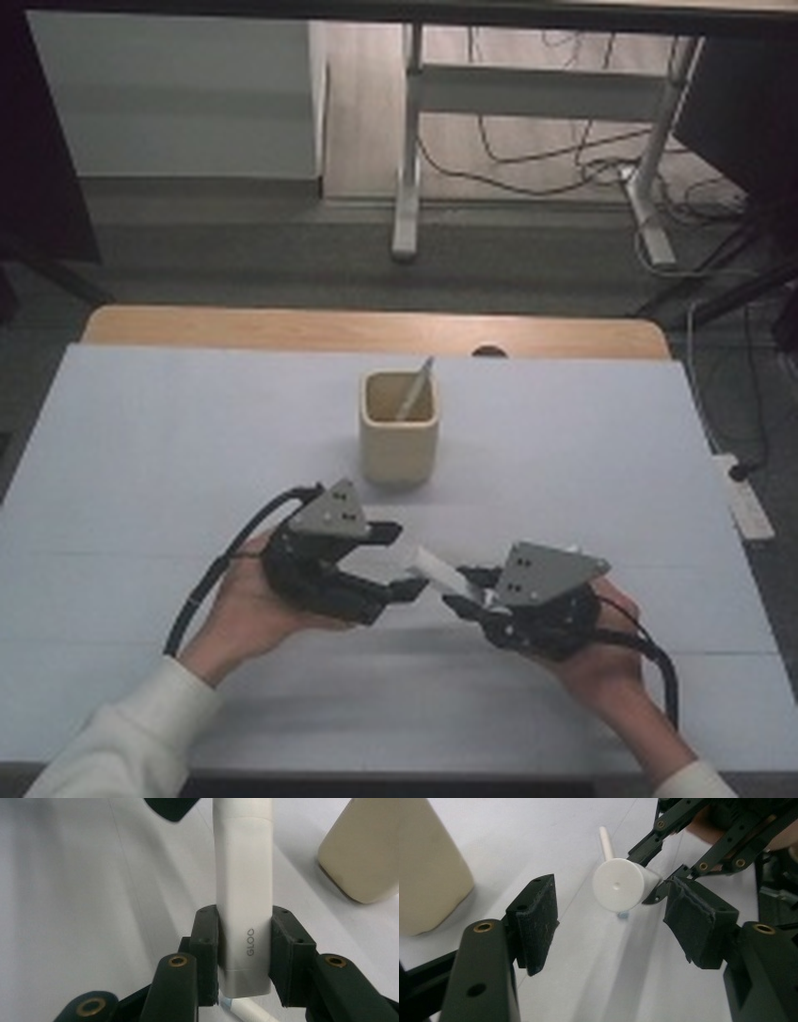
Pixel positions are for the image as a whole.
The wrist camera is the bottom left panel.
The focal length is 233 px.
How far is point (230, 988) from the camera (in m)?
0.086
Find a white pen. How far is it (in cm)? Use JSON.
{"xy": [256, 1021], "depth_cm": 13.6}
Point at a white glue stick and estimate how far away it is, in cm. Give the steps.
Pixel: (244, 864)
Edges: (217, 890), (272, 890)
Size in the image = 272 - 217 = 55 px
Real size ≈ 1.9 cm
Distance = focal length · real size / size in the image = 233 · 1.9 / 55 = 8.0 cm
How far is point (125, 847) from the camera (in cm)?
20.6
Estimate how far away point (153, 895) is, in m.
0.183
